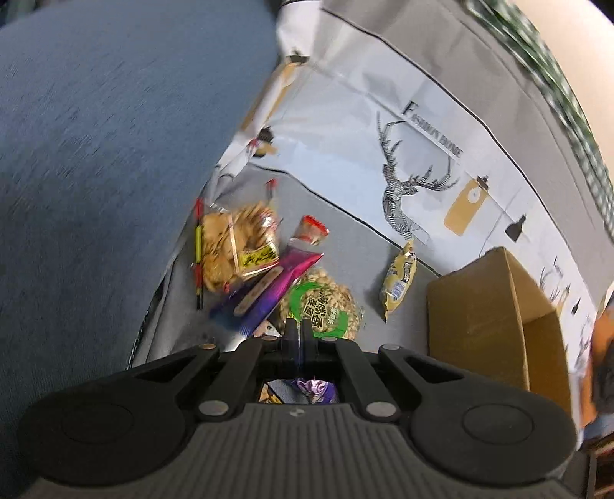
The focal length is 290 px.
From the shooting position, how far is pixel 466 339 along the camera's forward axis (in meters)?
0.285

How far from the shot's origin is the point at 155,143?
3.86 inches

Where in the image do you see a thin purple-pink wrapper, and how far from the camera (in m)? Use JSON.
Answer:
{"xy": [268, 291], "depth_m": 0.210}

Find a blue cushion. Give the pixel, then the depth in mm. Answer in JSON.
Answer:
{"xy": [96, 172], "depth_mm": 71}

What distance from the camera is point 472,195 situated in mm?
466

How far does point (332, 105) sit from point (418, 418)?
0.426 m

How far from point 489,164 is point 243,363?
55.6 cm

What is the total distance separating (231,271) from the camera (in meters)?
0.212

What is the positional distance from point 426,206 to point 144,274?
18.91 inches

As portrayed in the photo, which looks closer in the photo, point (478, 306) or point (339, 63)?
point (478, 306)

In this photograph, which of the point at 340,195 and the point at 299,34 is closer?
the point at 299,34

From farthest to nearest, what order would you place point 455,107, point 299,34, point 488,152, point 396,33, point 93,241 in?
point 488,152, point 455,107, point 396,33, point 299,34, point 93,241

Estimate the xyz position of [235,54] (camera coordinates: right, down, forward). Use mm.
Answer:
(-47, -150, 169)

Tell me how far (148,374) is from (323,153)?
39.4 cm

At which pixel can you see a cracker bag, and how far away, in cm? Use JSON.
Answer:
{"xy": [234, 245], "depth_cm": 20.9}

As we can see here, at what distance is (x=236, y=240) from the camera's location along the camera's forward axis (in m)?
0.213

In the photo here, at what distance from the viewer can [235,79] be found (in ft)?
0.573

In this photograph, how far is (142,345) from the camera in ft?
0.549

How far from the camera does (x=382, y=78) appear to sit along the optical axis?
36.2 cm

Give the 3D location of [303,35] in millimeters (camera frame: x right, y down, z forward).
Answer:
(5, -261, 263)
